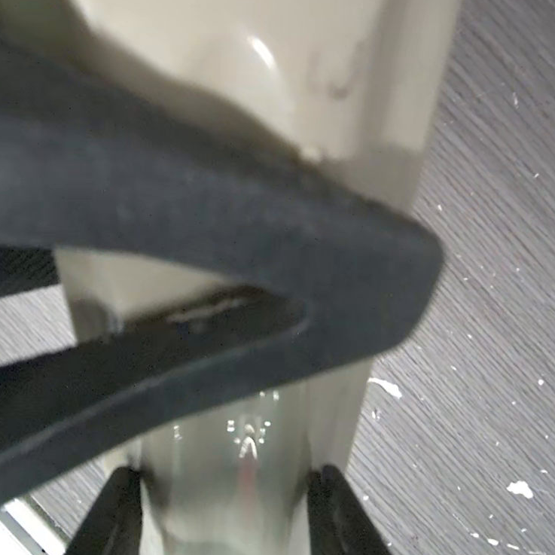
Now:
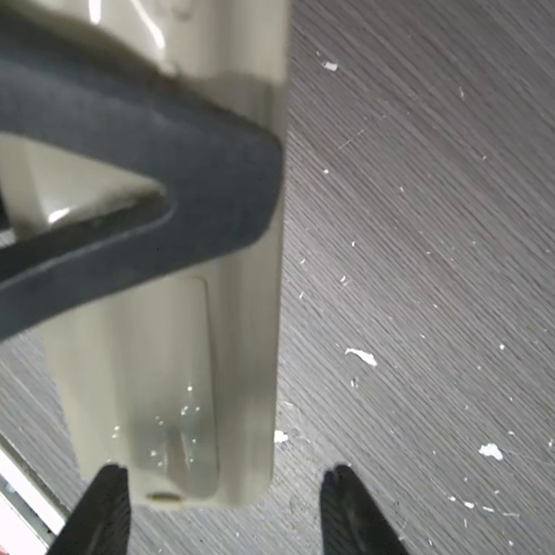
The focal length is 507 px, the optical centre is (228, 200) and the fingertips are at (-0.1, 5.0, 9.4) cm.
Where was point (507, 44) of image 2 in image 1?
out of view
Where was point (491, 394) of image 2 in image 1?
[525, 431]
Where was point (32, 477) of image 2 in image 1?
[26, 500]
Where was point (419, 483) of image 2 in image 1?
[441, 518]
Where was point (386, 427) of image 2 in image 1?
[408, 461]
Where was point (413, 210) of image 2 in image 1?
[451, 231]
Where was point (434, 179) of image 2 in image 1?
[476, 197]
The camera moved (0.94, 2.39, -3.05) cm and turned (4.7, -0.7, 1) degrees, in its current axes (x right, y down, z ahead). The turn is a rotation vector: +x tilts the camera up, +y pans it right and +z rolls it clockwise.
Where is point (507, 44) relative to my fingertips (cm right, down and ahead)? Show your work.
Match in image 1: out of view, so can't triangulate
Depth: about 23.1 cm
Right of the camera: about 12.8 cm
Down from the camera: about -6.7 cm
Offset = (right, down, depth) - fingertips = (12.8, -6.7, 23.1) - (-0.1, 5.0, 9.4) = (12.9, -11.7, 13.7) cm
If I closed now, would that point be between the fingertips? no
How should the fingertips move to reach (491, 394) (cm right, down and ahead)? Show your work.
Match in image 1: (525, 431)
Lens distortion: small
With the camera's turn undone = (525, 431) rotated by (-4.7, 0.7, -1) degrees = (551, 480)
Disparity in y = 480 - 394 = 86 px
Pixels from centre = 480 - 200 = 280 px
Depth = (focal length * move down - pixels from centre * move ahead) / disparity = (507 * 2.39 - 280 * (-3.05)) / 86 = (1211.73 - (-854)) / 86 = 2065.73 / 86 = 24.0 cm
Right of the camera: about 12.5 cm
Down from the camera: about 8.7 cm
Offset = (right, down, depth) - fingertips = (12.5, 8.7, 24.0) - (-0.1, 5.0, 9.4) = (12.6, 3.7, 14.6) cm
If I closed now, would that point be between the fingertips? no
